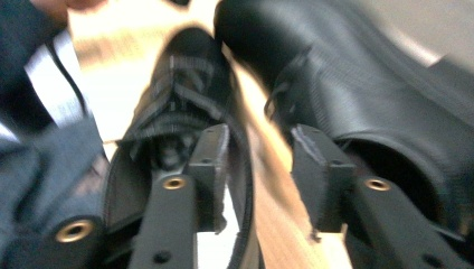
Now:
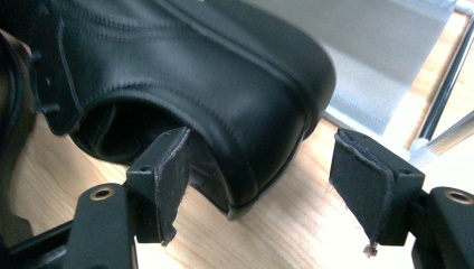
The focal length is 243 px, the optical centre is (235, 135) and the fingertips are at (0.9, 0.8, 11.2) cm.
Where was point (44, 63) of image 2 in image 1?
[291, 96]
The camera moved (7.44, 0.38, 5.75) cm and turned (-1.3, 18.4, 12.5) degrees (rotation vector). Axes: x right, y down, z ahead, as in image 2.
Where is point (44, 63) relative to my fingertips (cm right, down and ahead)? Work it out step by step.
In image 1: (291, 96)
Lens distortion: small
With the camera's turn undone = (291, 96) rotated by (1.3, -18.4, -12.5) degrees = (202, 88)
Disparity in x = 202 - 44 = 158 px
Pixels from centre = 202 - 235 = -33 px
Depth = (focal length · move right - pixels from centre · move ahead) / disparity = (243 · 7.44 - (-33) · 5.75) / 158 = (1807.92 - (-189.75)) / 158 = 1997.67 / 158 = 12.6 cm
Right of the camera = (x - centre x) · depth / focal length = (44 - 235) · 12.6 / 243 = -9.9 cm
Down from the camera = (y - centre y) · depth / focal length = (63 - 135) · 12.6 / 243 = -3.7 cm
From the fingertips = (right, down, depth) - fingertips = (-9.9, -3.7, 12.6) - (0.9, 0.8, 11.2) = (-10.8, -4.5, 1.4) cm
Between the fingers? no
